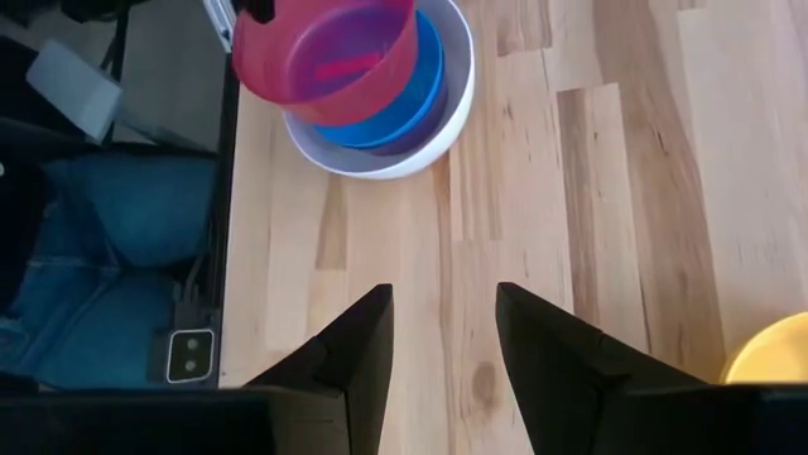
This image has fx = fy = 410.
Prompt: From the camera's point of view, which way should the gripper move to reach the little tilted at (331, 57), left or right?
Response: left

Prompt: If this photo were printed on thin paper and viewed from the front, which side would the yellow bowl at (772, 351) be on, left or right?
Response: right

